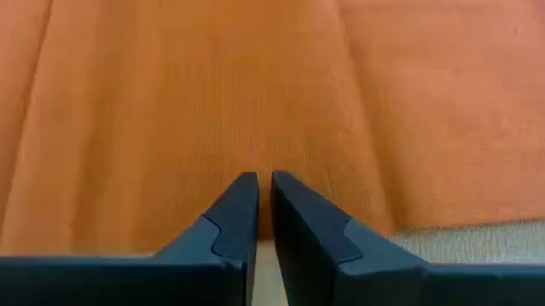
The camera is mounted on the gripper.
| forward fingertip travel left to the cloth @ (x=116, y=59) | 4.0 centimeters |
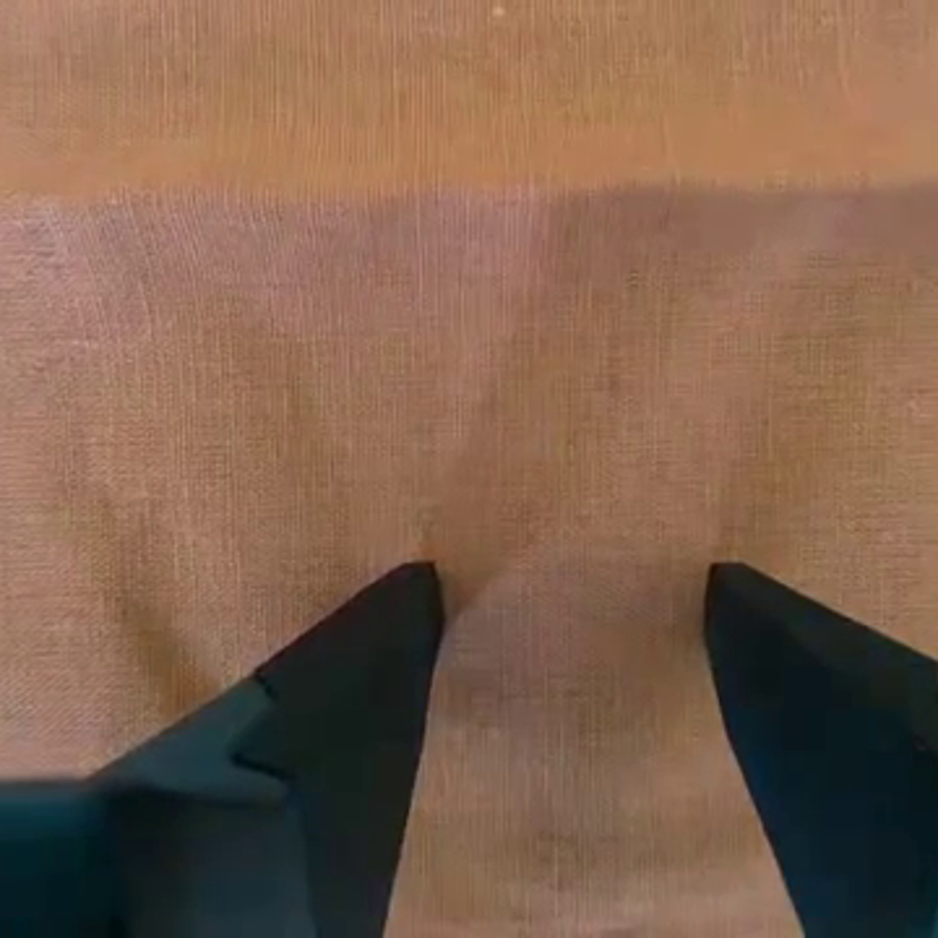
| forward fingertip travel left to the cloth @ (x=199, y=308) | 1.4 centimeters |
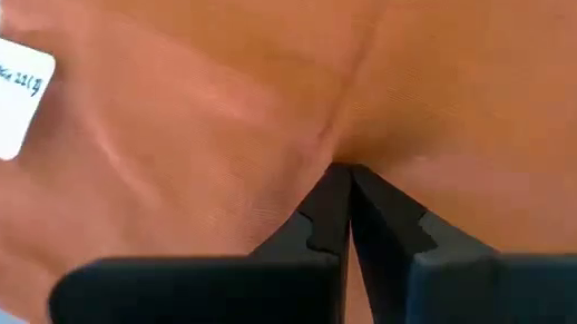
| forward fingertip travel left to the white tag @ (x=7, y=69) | 1.5 centimeters |
